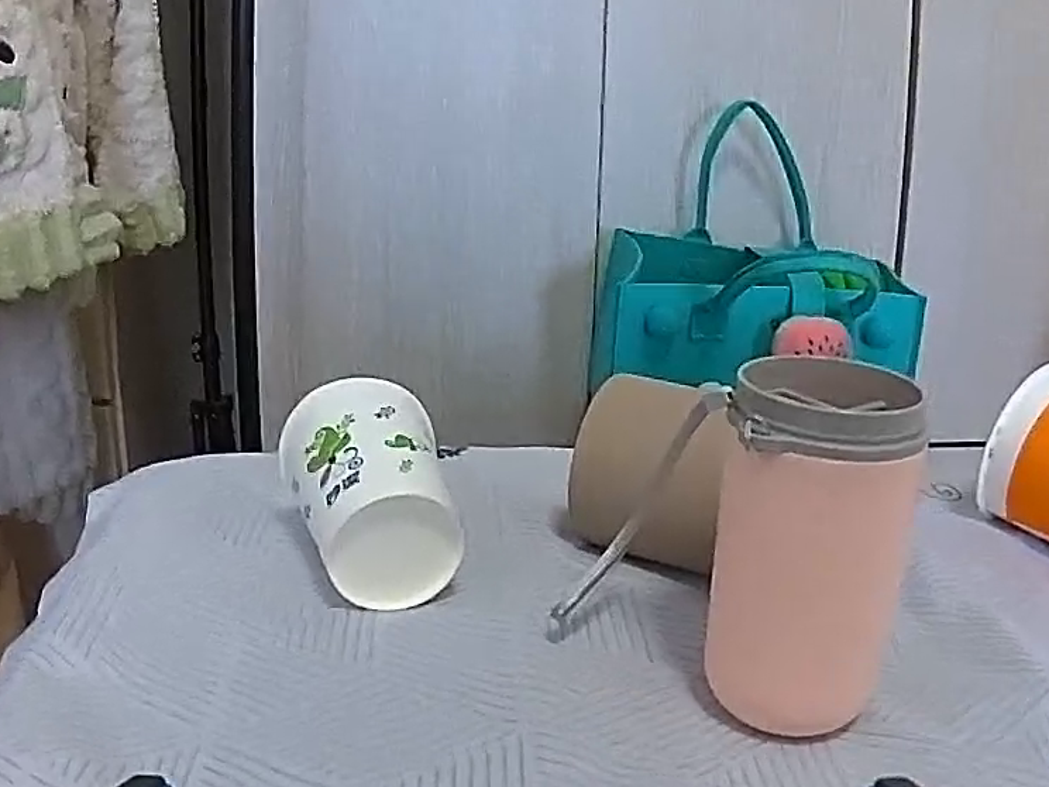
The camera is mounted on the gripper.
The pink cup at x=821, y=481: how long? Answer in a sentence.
It comes to about 12.0 cm.

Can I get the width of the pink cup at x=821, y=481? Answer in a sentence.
I'd estimate 5.9 cm.

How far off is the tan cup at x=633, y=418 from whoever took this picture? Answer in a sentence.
It's about 41.6 cm away.

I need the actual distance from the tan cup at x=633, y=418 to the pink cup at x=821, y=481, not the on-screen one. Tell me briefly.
About 14.1 cm, straight-line.

